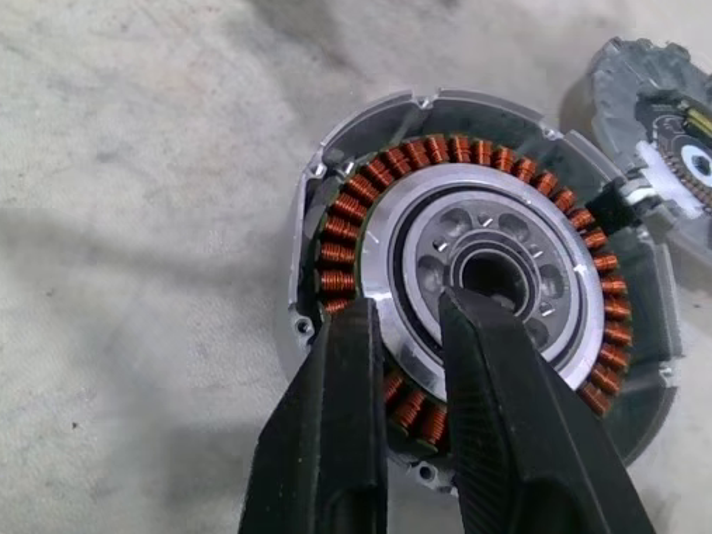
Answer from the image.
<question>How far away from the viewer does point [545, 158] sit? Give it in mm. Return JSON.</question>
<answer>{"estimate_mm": 145}</answer>
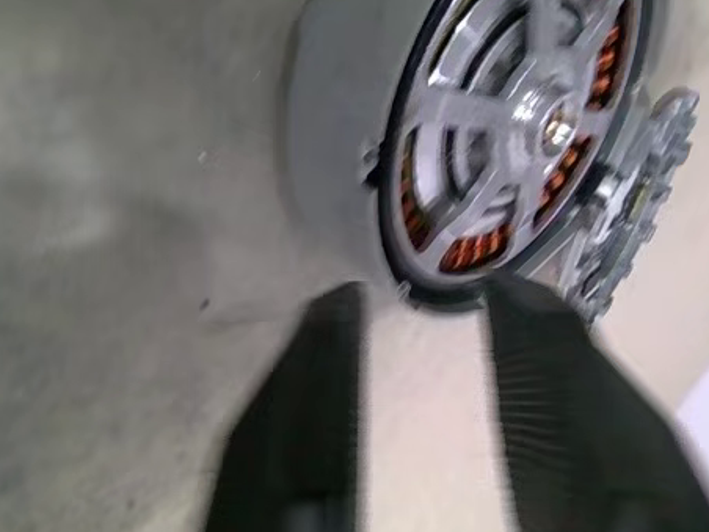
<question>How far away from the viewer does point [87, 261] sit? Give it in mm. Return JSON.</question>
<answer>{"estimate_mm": 101}</answer>
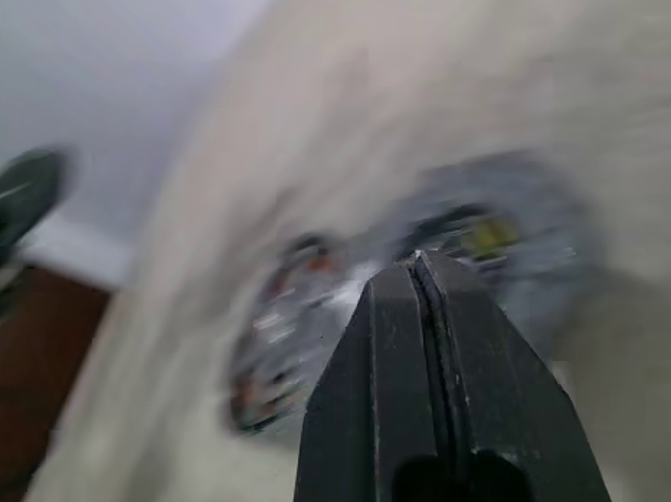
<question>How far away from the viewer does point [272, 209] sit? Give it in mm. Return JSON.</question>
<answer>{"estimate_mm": 407}</answer>
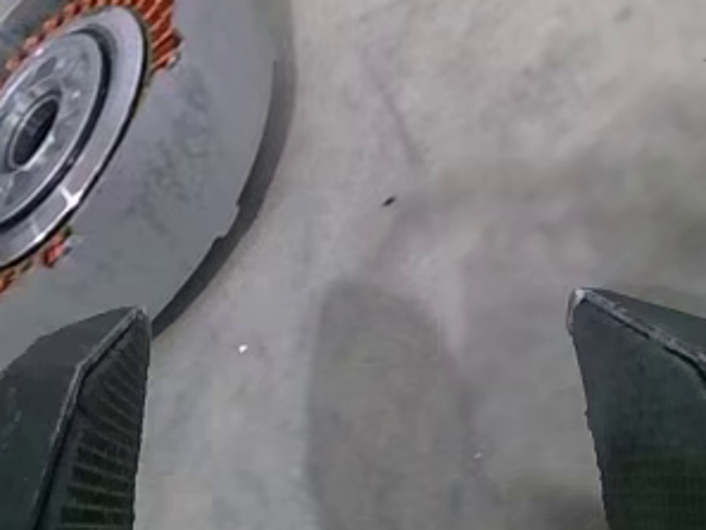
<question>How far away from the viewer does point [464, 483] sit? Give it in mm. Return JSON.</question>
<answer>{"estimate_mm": 116}</answer>
